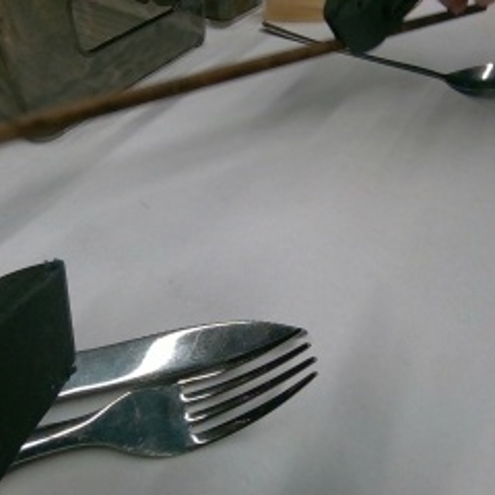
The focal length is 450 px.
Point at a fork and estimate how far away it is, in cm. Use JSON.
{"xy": [147, 423], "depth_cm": 13.3}
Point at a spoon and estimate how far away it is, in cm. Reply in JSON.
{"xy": [481, 79], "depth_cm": 28.3}
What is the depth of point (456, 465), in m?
0.135
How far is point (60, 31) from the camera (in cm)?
20.0
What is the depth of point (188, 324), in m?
0.160
